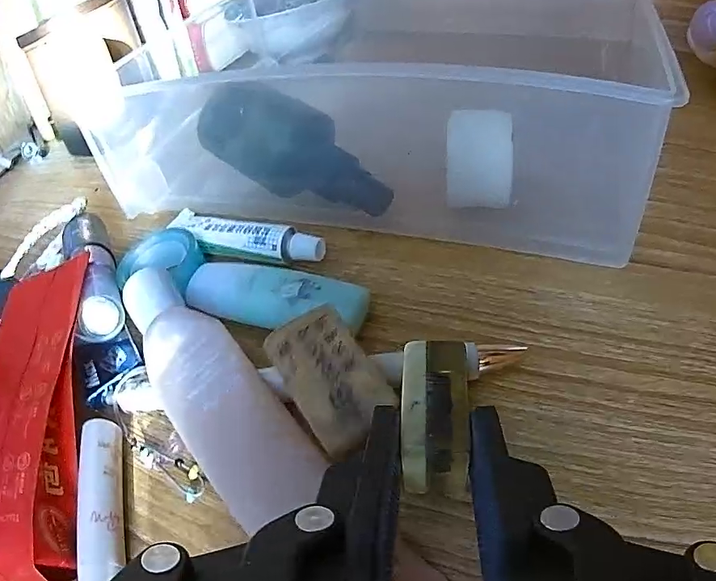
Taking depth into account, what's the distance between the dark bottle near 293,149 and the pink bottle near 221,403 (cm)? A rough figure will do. 10
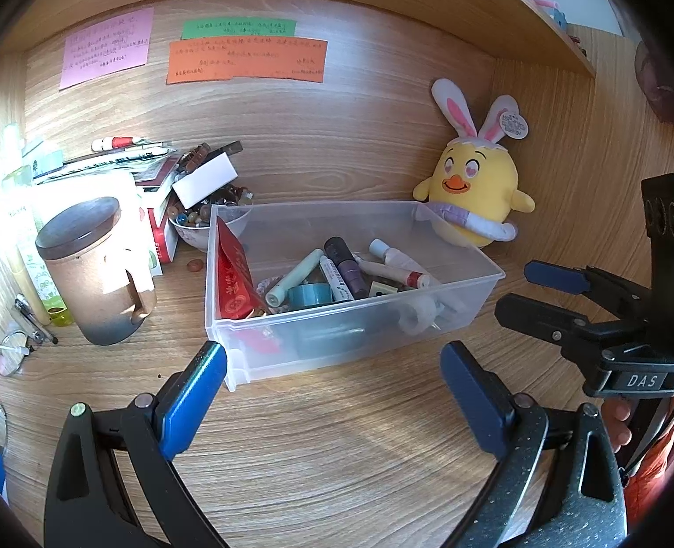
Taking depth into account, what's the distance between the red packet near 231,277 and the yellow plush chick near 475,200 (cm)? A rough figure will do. 33
